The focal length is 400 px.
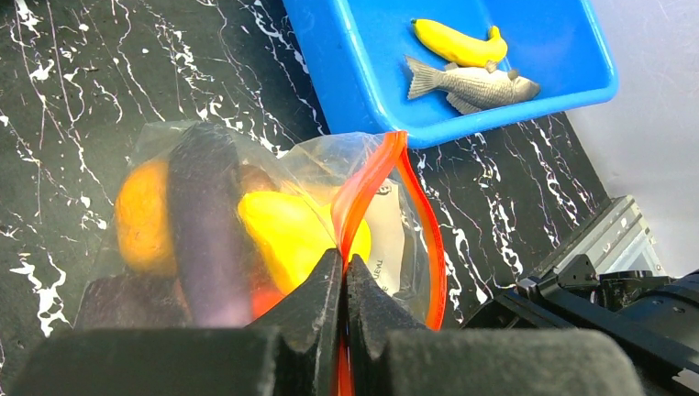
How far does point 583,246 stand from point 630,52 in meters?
0.30

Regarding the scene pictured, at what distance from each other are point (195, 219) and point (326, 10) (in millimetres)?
210

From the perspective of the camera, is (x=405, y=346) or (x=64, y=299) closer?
(x=405, y=346)

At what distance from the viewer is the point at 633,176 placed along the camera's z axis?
652 millimetres

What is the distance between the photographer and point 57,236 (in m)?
0.29

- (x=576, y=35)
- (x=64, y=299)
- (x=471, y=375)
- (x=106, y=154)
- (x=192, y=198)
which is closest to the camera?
(x=471, y=375)

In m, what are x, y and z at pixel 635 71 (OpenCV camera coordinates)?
(0.428, -0.190, 0.594)

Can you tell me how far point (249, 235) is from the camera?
248mm

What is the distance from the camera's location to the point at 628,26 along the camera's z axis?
0.58m

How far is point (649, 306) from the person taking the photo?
0.17 metres

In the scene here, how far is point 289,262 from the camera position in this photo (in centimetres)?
24.2

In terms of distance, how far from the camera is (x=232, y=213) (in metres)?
0.25

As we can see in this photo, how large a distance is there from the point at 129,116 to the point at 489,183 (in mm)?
420

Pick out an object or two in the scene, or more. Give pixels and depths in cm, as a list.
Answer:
- table (59, 96): 31.5 cm

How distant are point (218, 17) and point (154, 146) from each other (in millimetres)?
156

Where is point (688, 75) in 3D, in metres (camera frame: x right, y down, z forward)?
(0.471, -0.170, 0.550)

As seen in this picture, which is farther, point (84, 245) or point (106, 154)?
point (106, 154)

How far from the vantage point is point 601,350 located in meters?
0.03
